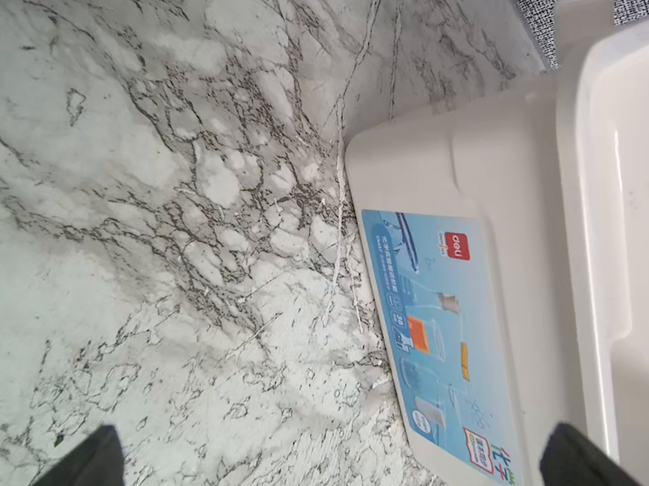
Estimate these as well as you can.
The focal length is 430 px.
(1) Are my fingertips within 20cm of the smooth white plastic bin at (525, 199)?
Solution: Yes.
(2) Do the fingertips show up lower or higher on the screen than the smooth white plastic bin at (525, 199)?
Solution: Lower.
